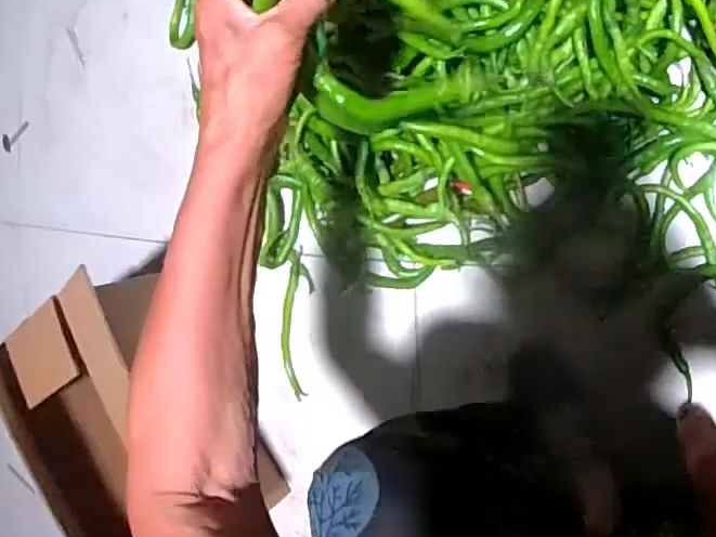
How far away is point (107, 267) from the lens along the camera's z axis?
3.502ft

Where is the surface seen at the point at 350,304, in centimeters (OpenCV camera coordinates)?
(-1.0, 4.5, 83.0)

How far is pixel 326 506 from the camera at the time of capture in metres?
0.362

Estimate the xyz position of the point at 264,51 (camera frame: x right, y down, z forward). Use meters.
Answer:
(-0.055, -0.113, 0.348)

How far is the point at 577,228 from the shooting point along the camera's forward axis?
0.652 m

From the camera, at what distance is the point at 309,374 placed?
865mm

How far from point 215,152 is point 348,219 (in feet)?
1.283

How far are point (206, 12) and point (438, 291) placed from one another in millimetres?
491

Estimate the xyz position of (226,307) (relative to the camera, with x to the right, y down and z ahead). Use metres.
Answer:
(-0.076, 0.023, 0.379)

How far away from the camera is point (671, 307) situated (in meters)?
0.645

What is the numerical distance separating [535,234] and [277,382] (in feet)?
1.321

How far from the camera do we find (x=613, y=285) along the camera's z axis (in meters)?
0.654

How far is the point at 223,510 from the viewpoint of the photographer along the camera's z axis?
35.9 centimetres

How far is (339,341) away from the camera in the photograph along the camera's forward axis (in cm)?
84.5

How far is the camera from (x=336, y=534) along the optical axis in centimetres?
35.4
